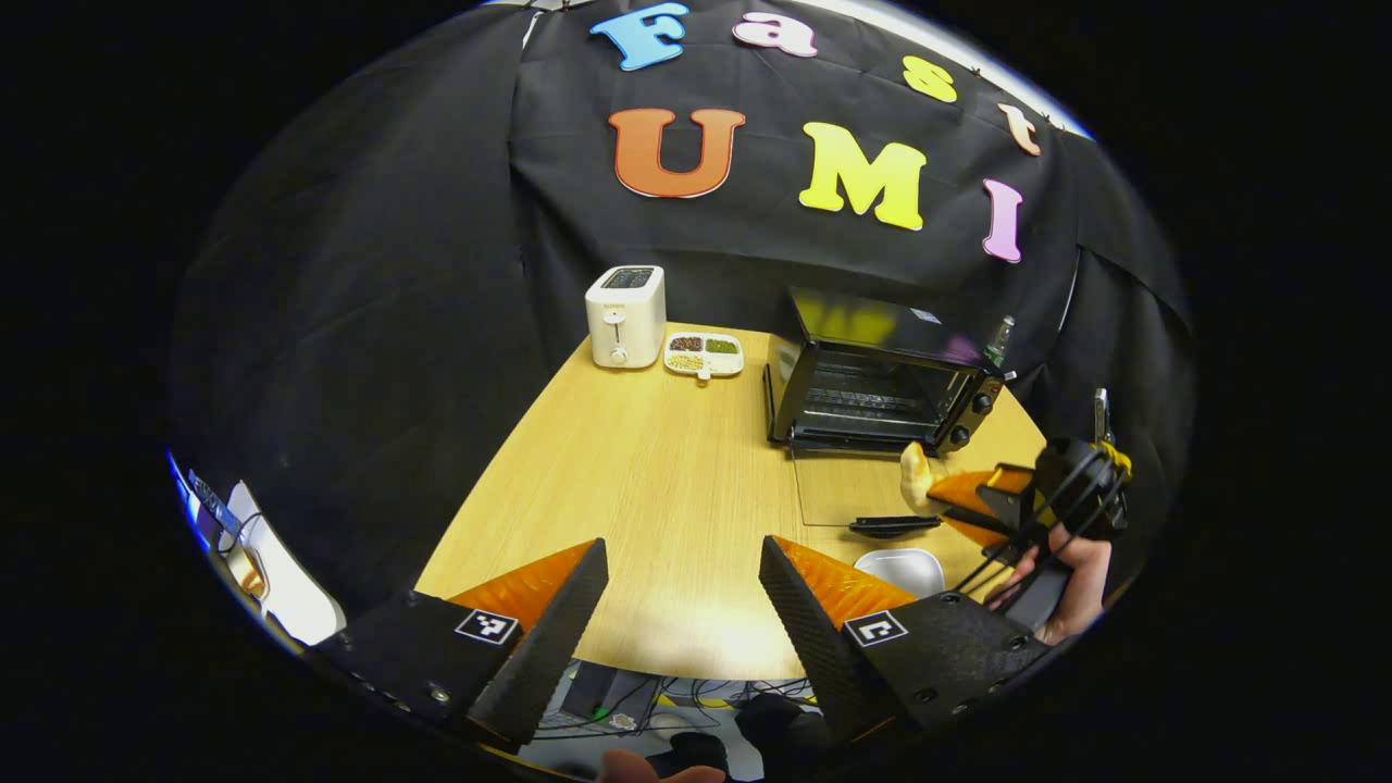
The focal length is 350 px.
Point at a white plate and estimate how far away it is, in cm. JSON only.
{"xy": [906, 567], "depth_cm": 30.2}
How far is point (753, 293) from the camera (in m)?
0.81
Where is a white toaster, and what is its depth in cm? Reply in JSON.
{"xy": [625, 297], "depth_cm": 51.0}
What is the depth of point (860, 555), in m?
0.33
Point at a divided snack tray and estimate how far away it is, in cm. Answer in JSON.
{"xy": [698, 355], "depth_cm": 62.9}
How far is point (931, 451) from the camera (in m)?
0.44
